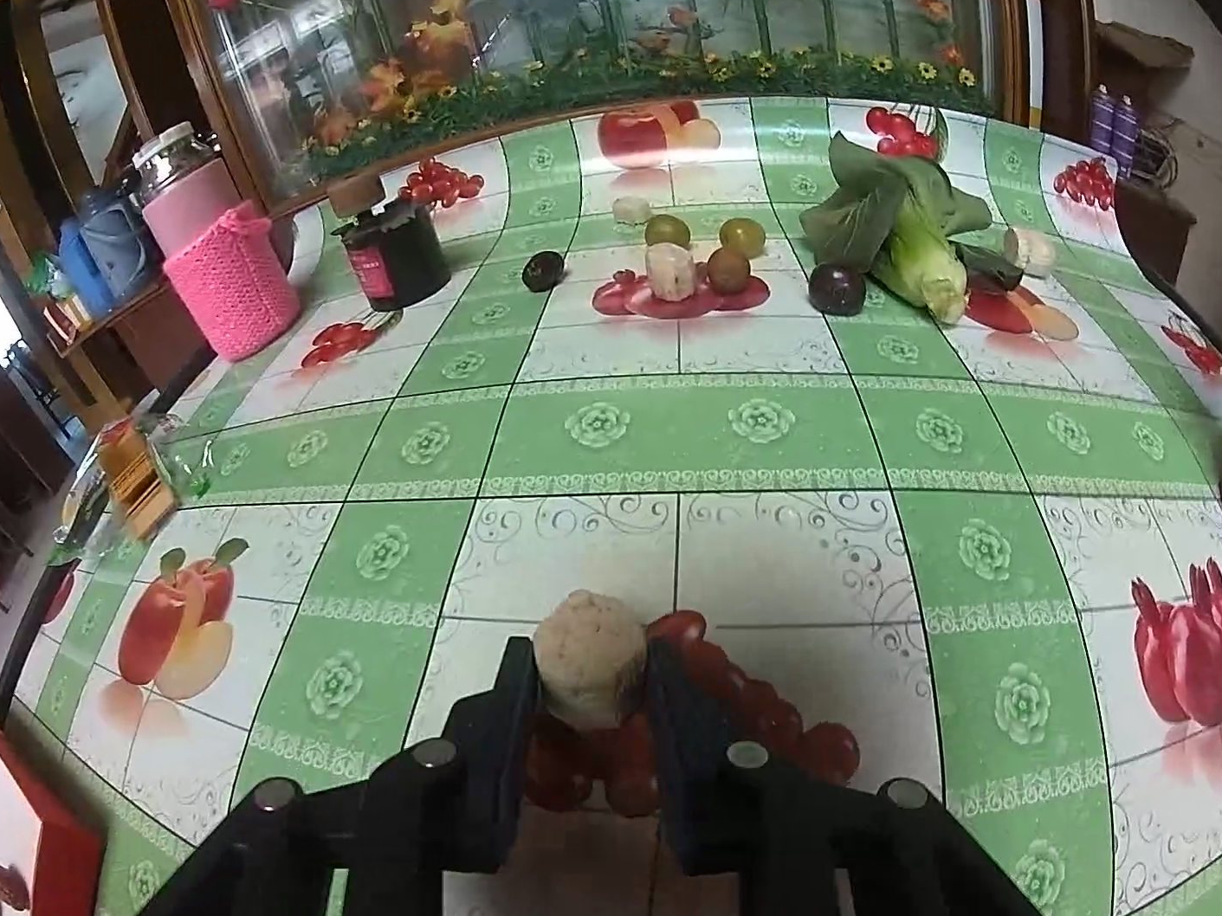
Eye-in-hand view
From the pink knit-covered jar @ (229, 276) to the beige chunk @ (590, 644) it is 34.7 cm.
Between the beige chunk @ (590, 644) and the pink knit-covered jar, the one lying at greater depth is the pink knit-covered jar.
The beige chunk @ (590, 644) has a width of 2.3 cm.
